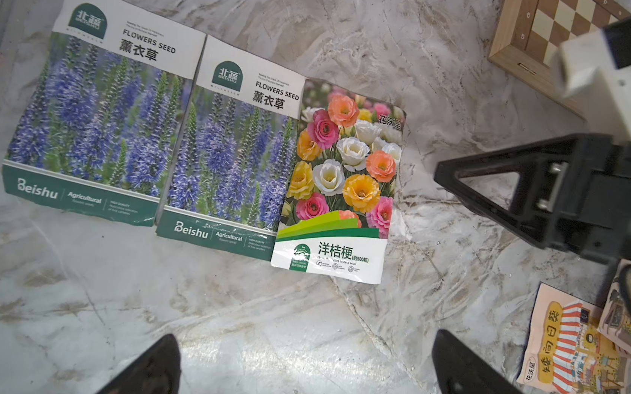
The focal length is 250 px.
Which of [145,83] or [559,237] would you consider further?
[145,83]

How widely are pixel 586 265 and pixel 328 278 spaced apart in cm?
34.2

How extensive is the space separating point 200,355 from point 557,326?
403 millimetres

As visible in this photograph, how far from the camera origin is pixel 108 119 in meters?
0.207

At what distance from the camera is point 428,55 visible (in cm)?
29.0

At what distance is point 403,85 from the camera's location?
280 mm

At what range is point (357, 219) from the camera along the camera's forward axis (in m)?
0.254

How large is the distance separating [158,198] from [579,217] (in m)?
0.292

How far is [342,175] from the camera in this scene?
0.255 metres

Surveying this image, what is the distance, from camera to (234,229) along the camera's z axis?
228 mm

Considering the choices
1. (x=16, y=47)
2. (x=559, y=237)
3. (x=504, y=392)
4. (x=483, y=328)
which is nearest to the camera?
(x=504, y=392)

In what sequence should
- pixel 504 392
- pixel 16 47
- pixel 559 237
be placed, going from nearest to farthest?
pixel 504 392
pixel 559 237
pixel 16 47

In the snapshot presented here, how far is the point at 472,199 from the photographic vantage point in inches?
7.38

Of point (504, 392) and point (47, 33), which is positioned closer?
point (504, 392)

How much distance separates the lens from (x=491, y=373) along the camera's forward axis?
73 mm

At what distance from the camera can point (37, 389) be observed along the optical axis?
18.7cm

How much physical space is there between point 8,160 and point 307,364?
292mm

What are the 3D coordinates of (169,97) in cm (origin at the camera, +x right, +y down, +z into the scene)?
(-12.8, -8.2, 22.0)

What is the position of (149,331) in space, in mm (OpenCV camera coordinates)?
(-140, 106, 208)

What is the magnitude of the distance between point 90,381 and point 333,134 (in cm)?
28.5

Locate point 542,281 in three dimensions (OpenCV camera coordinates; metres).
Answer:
(0.271, 0.094, 0.311)

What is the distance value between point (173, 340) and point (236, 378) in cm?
17.2

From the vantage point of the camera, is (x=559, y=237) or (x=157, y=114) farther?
(x=157, y=114)
